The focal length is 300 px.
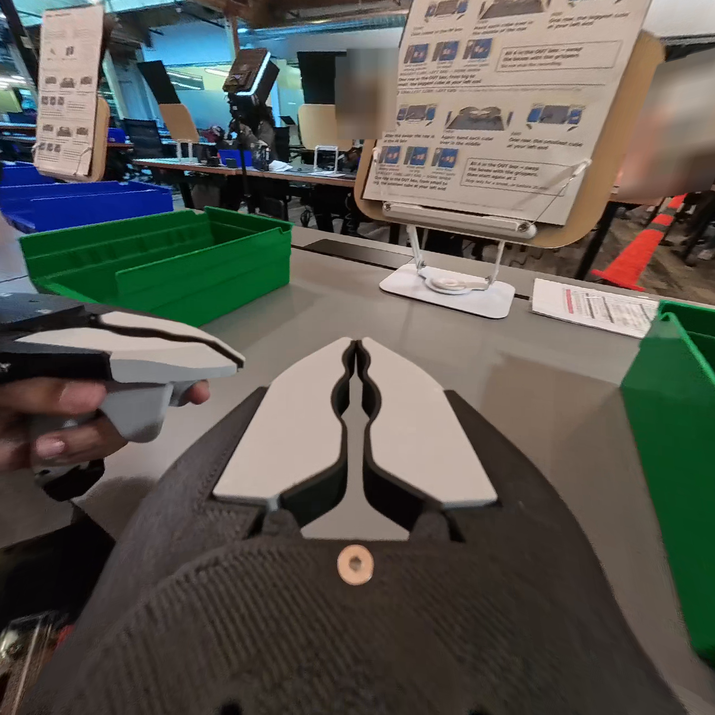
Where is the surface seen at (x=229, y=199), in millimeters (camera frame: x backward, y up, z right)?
(-2663, 1400, -1136)

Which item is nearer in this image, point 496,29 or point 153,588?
point 153,588

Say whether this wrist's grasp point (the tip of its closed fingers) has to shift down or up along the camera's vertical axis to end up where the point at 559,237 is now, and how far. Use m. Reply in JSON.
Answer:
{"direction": "up", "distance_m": 0.144}

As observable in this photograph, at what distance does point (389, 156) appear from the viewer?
45.0 centimetres

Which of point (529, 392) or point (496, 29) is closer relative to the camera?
point (529, 392)

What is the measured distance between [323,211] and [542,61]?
6.223 feet

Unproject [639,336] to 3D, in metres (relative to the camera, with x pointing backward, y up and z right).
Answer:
(-0.447, 0.031, 0.421)

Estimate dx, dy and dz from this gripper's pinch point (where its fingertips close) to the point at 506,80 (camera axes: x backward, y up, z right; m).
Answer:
(-0.234, 0.344, 0.189)

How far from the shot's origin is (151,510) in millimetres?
62

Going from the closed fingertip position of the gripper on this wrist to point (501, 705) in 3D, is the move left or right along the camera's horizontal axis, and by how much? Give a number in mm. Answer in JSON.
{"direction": "right", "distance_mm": 18}

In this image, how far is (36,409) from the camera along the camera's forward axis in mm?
151

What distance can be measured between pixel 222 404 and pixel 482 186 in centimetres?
42.0

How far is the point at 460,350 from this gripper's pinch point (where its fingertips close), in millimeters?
287

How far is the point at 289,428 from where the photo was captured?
0.268 ft

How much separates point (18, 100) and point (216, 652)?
26.446 feet

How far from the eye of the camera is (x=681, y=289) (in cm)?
255.9

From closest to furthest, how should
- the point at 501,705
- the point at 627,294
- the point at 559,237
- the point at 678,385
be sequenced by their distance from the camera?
1. the point at 501,705
2. the point at 678,385
3. the point at 559,237
4. the point at 627,294

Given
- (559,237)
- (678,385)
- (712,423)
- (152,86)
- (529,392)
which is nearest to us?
(712,423)

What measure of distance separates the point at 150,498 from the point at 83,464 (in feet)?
0.64

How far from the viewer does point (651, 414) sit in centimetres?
26.6

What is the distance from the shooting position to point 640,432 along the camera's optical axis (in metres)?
0.28

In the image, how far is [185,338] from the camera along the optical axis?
0.18 metres

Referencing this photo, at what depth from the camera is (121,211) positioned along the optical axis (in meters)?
0.70

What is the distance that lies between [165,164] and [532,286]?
9.617ft

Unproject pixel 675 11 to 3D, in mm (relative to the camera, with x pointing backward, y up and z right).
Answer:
(-4258, 4908, 4512)

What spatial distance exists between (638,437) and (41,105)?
1661 millimetres

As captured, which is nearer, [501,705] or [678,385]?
[501,705]
